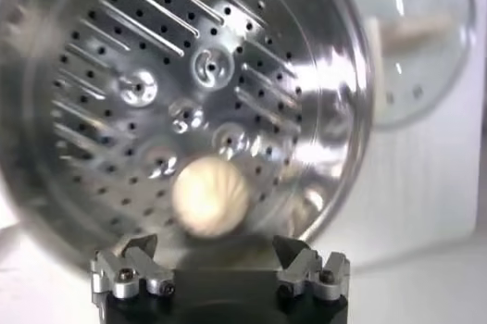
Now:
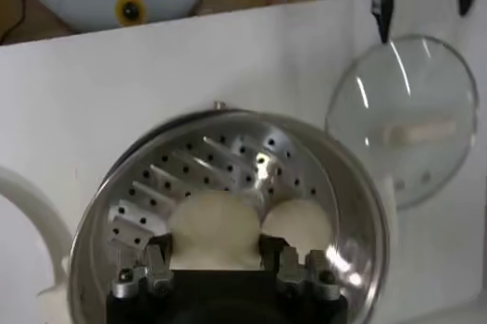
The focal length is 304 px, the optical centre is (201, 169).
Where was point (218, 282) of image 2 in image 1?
on the gripper
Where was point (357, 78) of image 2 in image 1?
out of view
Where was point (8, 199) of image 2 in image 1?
out of view
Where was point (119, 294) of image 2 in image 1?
on the gripper
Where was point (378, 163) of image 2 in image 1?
hidden
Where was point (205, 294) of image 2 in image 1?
on the gripper
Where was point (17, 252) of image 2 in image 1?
out of view
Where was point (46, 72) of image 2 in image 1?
out of view
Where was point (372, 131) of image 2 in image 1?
hidden
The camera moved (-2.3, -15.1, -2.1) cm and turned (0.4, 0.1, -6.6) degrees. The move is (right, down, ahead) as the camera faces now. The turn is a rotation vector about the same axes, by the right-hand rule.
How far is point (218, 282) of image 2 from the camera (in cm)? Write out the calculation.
Same point in image 1: it moves with the camera, so can't triangulate
Depth ≈ 15.4 cm
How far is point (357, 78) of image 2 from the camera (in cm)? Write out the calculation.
Same point in image 1: out of view, so can't triangulate
Depth ≈ 47.9 cm
